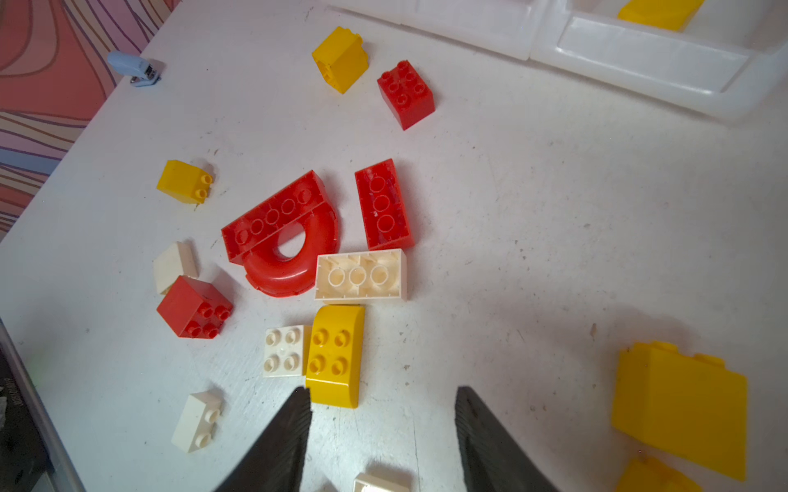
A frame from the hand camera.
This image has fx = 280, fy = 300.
Input: Still short of the yellow brick at column 337, row 326 after the jaws advance 20 centimeters straight ahead? Format: JSON
Output: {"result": false}
Input: The yellow brick at column 337, row 326 on the left side of the tool? Format: JSON
Output: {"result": true}
